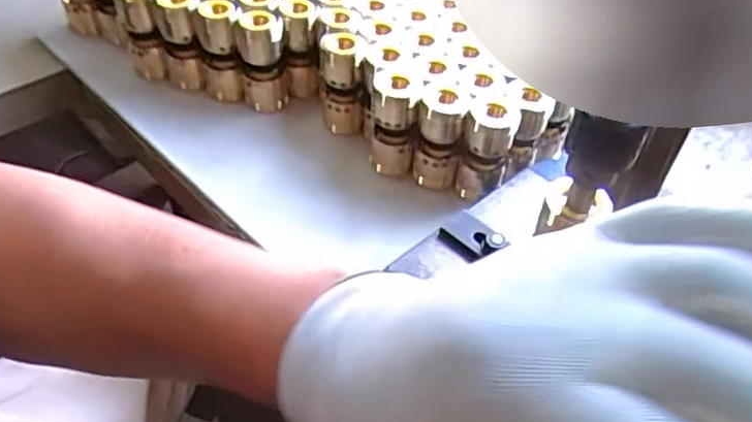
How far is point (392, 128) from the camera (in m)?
0.55
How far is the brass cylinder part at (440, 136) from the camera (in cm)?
55.7
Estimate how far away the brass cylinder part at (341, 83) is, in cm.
59.6
